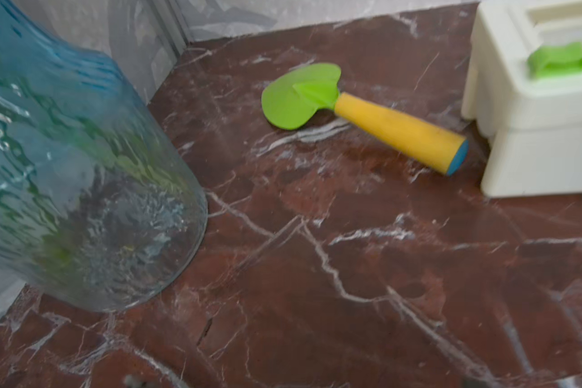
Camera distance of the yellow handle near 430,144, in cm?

20.4 centimetres.

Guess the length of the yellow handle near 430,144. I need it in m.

Roughly 0.102 metres at its longest.

